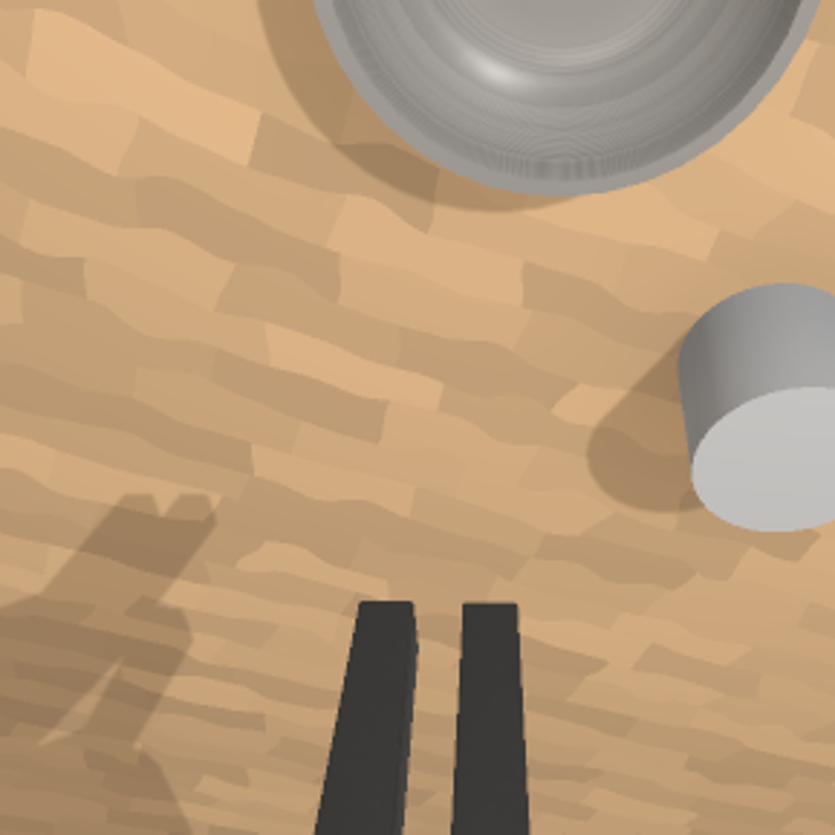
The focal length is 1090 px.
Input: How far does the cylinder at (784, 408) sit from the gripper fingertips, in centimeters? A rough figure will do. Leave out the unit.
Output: 12
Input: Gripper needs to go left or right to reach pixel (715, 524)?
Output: right
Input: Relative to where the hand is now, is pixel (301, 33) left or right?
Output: left
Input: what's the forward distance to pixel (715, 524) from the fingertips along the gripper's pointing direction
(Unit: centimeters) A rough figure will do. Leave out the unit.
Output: 12
